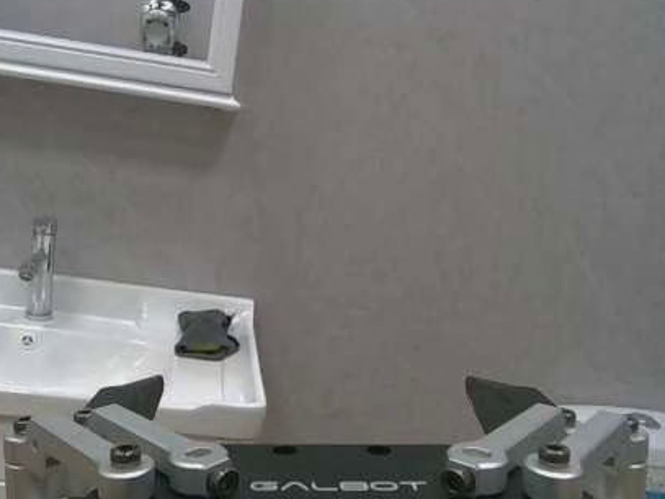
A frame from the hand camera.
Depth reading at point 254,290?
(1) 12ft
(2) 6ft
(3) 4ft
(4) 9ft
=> 3
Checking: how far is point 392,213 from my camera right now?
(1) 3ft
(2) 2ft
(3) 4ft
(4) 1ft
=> 3
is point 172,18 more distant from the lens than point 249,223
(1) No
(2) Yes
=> 1
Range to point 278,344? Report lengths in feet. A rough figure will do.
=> 4ft
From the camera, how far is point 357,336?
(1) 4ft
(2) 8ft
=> 1
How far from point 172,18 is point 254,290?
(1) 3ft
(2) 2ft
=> 2
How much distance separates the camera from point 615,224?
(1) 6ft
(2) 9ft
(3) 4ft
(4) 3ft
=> 3
